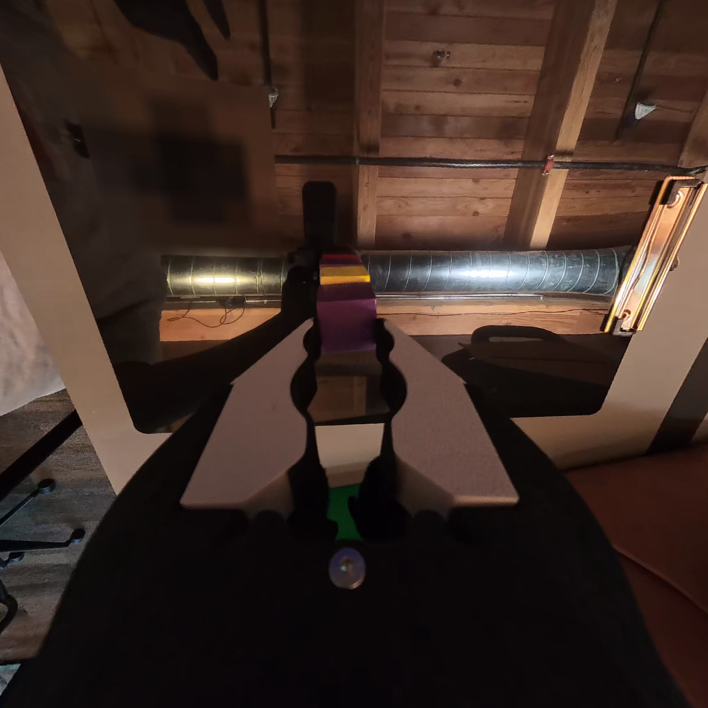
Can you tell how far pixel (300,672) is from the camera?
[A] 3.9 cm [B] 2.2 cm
[A] 3.9 cm
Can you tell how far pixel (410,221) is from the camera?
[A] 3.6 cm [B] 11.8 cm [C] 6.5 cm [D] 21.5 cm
[D] 21.5 cm
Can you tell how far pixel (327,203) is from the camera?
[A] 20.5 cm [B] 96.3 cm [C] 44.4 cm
[A] 20.5 cm
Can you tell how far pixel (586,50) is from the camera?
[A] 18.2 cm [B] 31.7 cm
[A] 18.2 cm
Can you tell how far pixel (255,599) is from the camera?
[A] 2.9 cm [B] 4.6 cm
[B] 4.6 cm
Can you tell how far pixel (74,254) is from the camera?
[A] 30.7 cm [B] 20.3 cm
[B] 20.3 cm
